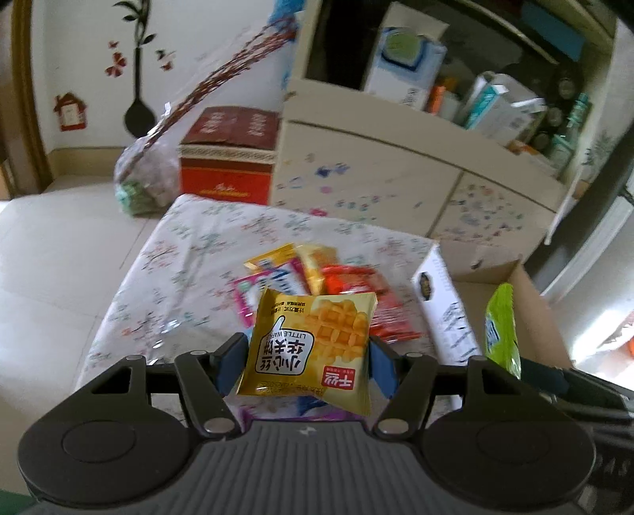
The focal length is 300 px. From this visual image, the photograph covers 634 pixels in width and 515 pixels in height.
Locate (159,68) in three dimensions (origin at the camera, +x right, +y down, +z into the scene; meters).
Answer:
(-0.437, -0.602, 0.635)

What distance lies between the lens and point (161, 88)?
2.243 feet

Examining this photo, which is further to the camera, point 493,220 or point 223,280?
point 493,220

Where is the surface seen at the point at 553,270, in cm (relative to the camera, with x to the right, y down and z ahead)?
(54.6, -0.4, 48.8)

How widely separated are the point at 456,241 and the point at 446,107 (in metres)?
0.190

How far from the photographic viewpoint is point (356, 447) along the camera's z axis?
5.5cm

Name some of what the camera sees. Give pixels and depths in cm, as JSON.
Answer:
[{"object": "low table", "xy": [190, 254], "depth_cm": 35.3}, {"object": "plastic bag", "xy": [147, 174], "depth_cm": 71.8}, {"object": "scribbled cabinet", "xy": [377, 174], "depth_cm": 39.4}, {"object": "yellow waffle packet", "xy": [313, 345], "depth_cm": 12.6}, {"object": "red carton", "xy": [230, 159], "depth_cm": 56.3}, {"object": "red-orange packet", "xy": [390, 313], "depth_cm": 31.0}]

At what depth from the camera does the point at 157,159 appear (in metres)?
0.711

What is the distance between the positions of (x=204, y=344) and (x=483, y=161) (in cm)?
44.3

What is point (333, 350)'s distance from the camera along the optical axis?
12.4 cm

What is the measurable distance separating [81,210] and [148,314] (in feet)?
2.541

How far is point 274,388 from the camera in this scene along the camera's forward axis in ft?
0.385

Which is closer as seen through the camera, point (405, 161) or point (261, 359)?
point (261, 359)

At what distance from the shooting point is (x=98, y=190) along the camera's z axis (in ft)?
2.679

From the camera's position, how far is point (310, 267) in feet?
1.052

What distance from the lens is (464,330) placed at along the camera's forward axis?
0.275m

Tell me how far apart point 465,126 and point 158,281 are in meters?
0.463

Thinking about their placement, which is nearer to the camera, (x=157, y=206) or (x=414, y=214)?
(x=414, y=214)
